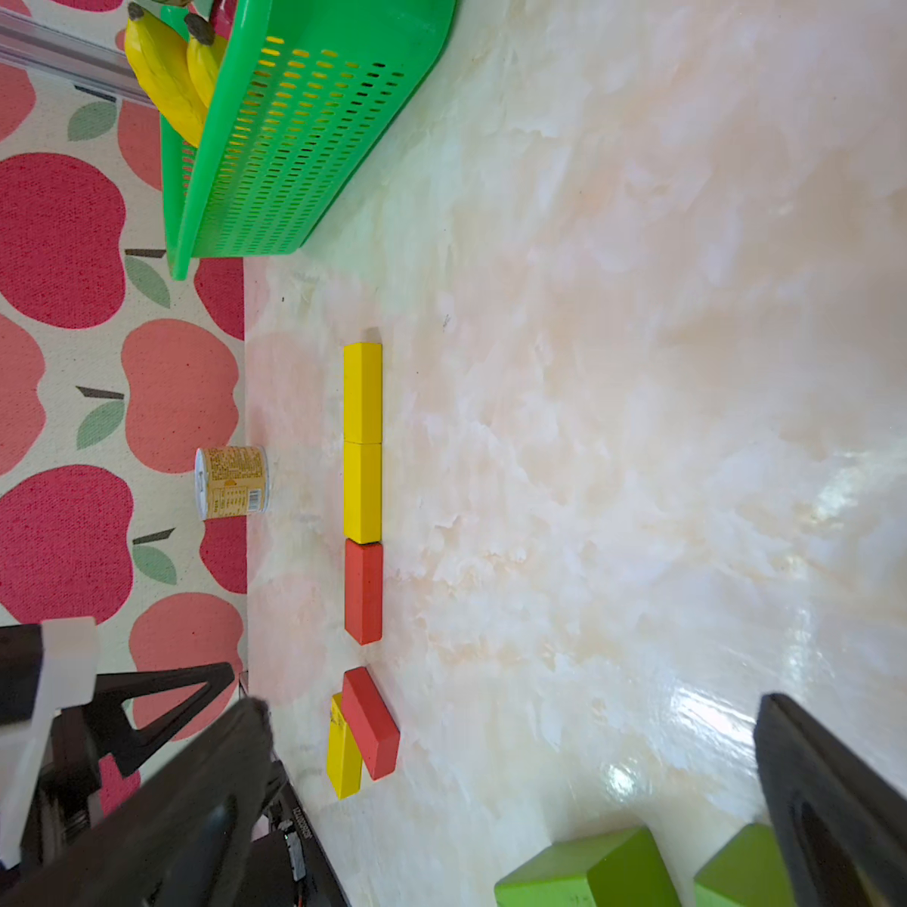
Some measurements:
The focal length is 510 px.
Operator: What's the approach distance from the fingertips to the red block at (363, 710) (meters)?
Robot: 0.159
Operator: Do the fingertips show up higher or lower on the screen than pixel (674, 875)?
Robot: higher
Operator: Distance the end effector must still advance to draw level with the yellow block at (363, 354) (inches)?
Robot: 9.8
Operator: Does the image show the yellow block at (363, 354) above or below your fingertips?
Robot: above
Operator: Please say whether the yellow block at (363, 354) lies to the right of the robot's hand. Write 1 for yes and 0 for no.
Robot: 0
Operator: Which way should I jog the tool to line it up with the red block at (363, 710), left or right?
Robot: left
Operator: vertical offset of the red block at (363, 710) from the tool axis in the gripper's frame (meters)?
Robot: 0.204 down
